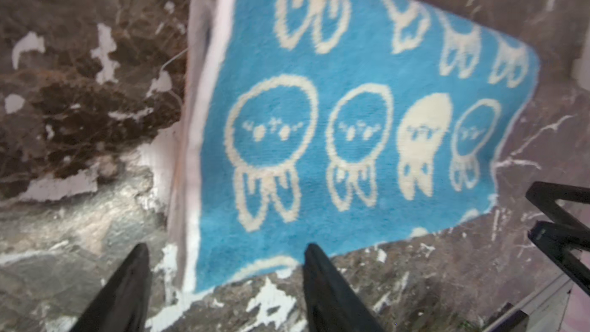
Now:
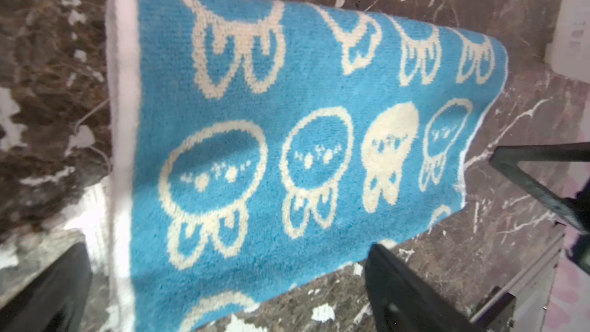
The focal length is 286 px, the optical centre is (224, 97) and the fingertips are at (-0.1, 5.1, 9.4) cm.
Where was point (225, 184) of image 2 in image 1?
[278, 141]
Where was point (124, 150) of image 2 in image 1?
[207, 83]
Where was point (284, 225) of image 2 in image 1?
[330, 194]
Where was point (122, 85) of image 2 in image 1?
[218, 19]
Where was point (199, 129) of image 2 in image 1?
[269, 77]
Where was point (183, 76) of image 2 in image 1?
[266, 22]
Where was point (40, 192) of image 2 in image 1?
[122, 127]
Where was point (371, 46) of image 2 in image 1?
[419, 30]
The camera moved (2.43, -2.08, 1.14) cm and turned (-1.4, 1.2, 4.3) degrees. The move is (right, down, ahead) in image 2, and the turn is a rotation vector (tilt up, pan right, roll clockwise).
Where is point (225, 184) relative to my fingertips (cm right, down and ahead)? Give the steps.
In image 1: (278, 141)
Lens distortion: small
Corrected for the turn = (278, 141) rotated by (1.4, -1.2, -4.3) degrees = (275, 130)
Disparity in y = 130 − 184 = -54 px
Pixels from centre = 130 − 97 = 33 px
Depth = (focal length × move down − pixels from centre × move ahead) ÷ disparity = (286 × (-2.08) − 33 × 1.14) ÷ (-54) = (-594.88 − 37.62) ÷ (-54) = -632.5 ÷ (-54) = 11.7 cm
Right of the camera ≈ 0.0 cm
Down from the camera ≈ 3.3 cm
Offset = (right, down, depth) − fingertips = (0.0, 3.3, 11.7) − (-0.1, 5.1, 9.4) = (0.1, -1.8, 2.3) cm
Between the fingers? no
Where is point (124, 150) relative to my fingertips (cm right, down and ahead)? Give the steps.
In image 1: (207, 83)
Lens distortion: small
Corrected for the turn = (207, 83) rotated by (1.4, -1.2, -4.3) degrees = (200, 78)
Disparity in x = 200 − 124 = 76 px
Pixels from centre = 200 − 224 = -24 px
Depth = (focal length × move right − pixels from centre × move ahead) ÷ disparity = (286 × 2.43 − (-24) × 1.14) ÷ 76 = (694.98 − (-27.36)) ÷ 76 = 722.34 ÷ 76 = 9.5 cm
Right of the camera = (x − centre x) × depth ÷ focal length = (124 − 224) × 9.5 ÷ 286 = -3.3 cm
Down from the camera = (y − centre y) × depth ÷ focal length = (150 − 97) × 9.5 ÷ 286 = 1.8 cm
Offset = (right, down, depth) − fingertips = (-3.3, 1.8, 9.5) − (-0.1, 5.1, 9.4) = (-3.2, -3.3, 0.1) cm
Between the fingers? no
